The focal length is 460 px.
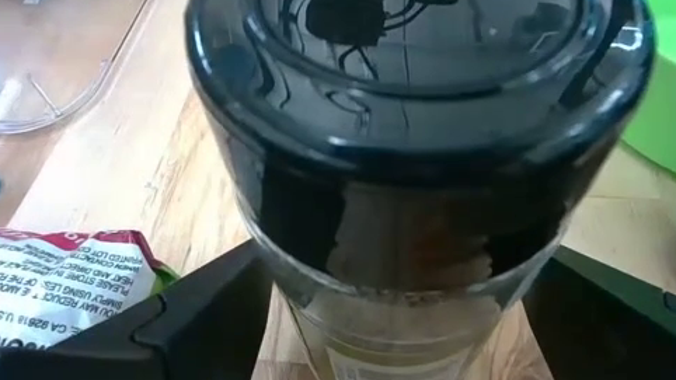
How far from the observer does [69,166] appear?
0.177 m

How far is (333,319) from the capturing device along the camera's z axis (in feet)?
0.226

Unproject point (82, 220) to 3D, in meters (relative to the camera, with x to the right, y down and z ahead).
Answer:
(-0.089, 0.011, 0.162)

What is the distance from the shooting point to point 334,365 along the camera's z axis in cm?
9.1

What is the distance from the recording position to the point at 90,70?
0.694 ft

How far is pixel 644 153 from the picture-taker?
0.154m

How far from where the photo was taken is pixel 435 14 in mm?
53

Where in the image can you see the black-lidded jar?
(415, 131)

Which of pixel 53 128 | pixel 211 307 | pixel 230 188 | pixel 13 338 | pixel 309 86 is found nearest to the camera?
pixel 309 86

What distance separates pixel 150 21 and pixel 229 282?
7.83 inches

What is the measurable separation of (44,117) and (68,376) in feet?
0.613

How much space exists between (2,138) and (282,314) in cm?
14.2

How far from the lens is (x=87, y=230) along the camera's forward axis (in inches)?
6.26

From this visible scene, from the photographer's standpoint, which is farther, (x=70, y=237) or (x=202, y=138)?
(x=202, y=138)

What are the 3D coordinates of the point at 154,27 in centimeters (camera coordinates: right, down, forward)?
(-9.2, -8.2, 23.0)

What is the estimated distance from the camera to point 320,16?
5.4cm
